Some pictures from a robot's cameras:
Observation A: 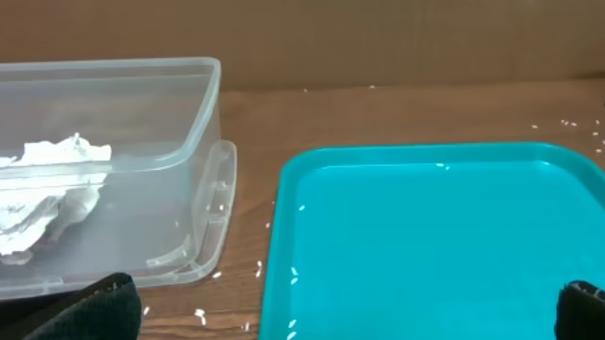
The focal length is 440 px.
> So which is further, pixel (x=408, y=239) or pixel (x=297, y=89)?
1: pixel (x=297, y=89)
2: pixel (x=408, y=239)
1
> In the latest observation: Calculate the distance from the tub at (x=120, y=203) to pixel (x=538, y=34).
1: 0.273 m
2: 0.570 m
2
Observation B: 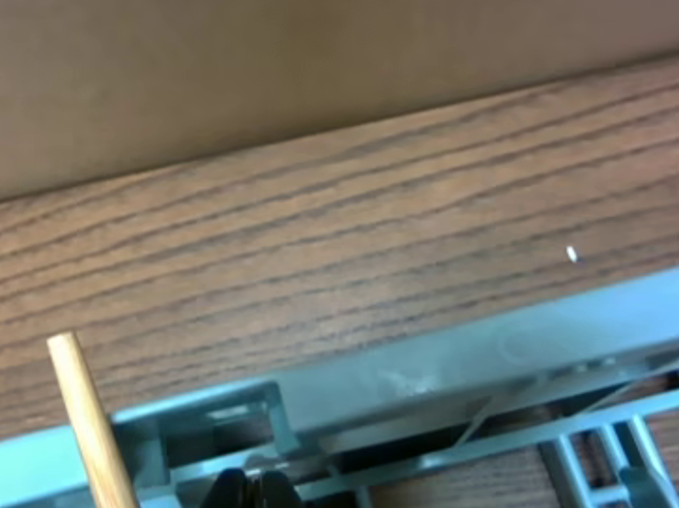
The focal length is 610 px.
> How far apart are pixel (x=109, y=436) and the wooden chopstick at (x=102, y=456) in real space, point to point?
0.003 m
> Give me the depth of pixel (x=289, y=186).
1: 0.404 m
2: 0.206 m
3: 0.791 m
2
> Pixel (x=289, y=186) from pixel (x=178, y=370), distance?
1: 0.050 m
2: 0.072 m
2
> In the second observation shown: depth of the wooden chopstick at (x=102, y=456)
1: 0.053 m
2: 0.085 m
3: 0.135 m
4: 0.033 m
2
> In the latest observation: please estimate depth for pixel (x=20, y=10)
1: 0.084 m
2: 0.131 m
2
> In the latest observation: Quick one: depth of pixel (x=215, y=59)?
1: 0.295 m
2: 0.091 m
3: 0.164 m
3
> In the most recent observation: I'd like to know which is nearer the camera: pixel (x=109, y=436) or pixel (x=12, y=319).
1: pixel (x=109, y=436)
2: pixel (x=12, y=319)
1
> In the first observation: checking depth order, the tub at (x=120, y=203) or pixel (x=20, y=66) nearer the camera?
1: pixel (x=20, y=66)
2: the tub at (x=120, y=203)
2
